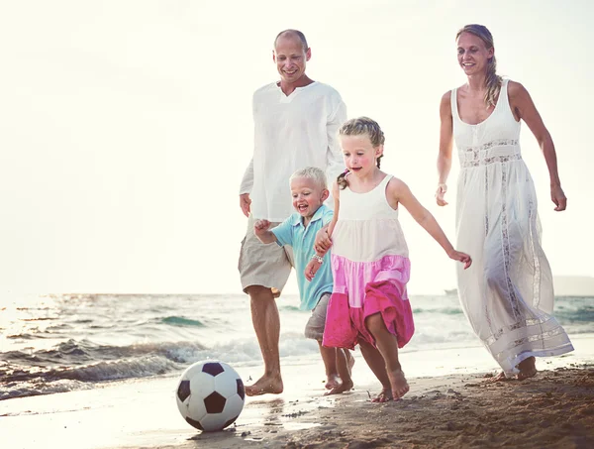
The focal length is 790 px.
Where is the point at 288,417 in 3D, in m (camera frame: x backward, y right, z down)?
(-4.21, -0.04, 1.03)

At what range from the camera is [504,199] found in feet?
16.9

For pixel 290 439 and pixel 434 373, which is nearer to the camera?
pixel 290 439

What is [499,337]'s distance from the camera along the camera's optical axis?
5133mm

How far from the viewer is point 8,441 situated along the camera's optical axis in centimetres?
437

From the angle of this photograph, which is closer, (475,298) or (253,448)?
(253,448)

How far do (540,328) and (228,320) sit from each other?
13802mm

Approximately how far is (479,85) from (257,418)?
264 cm

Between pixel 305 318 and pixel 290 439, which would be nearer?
pixel 290 439

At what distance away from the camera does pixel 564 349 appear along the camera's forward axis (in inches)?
195

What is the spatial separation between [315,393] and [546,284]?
175 cm

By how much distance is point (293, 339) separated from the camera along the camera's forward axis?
45.9 feet

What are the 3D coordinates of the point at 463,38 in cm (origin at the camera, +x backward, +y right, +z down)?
(-519, 109, -122)

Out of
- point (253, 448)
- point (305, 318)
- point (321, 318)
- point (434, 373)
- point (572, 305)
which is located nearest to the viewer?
point (253, 448)

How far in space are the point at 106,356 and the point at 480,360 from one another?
5336 millimetres

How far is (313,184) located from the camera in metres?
5.07

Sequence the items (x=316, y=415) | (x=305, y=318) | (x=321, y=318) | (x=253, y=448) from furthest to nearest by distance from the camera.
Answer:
(x=305, y=318), (x=321, y=318), (x=316, y=415), (x=253, y=448)

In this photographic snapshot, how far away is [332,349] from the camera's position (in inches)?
215

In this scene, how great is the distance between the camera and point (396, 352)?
169 inches

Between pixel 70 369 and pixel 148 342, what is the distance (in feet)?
14.0

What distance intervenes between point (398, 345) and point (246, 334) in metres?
11.2

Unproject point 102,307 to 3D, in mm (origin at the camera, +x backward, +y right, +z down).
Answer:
(-21672, -5330, 2278)

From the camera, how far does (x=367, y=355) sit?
4.48 meters
